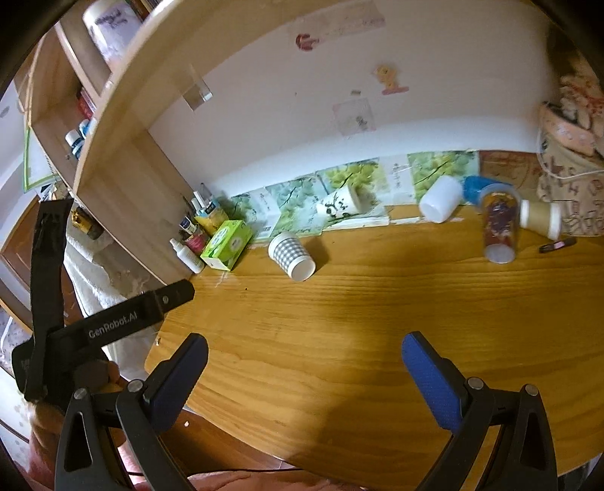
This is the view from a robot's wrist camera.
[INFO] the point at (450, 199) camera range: 35.3 cm.
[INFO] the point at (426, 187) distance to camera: 43.6 cm.
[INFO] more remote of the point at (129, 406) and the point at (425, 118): The point at (425, 118).
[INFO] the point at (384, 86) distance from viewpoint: 30.0 cm.
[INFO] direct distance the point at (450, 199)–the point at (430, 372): 38.4 cm.
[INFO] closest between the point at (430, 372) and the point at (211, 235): The point at (430, 372).
